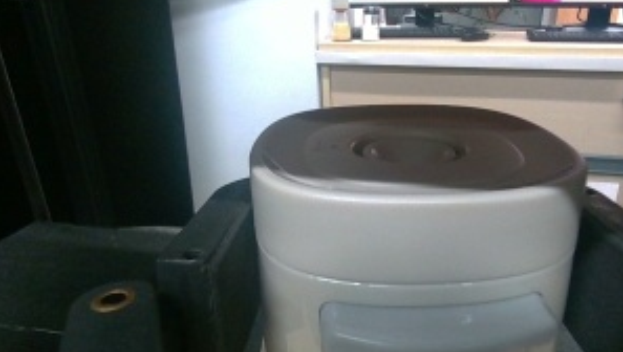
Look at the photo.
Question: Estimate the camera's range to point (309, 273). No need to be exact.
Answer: The estimated depth of point (309, 273) from the camera is 7 centimeters.

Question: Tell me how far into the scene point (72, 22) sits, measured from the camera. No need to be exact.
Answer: The camera is separated from point (72, 22) by 142 centimeters.

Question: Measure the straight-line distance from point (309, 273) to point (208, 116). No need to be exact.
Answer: The segment joining point (309, 273) and point (208, 116) has a length of 166 centimeters.

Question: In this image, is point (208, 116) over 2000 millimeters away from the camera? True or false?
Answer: False.

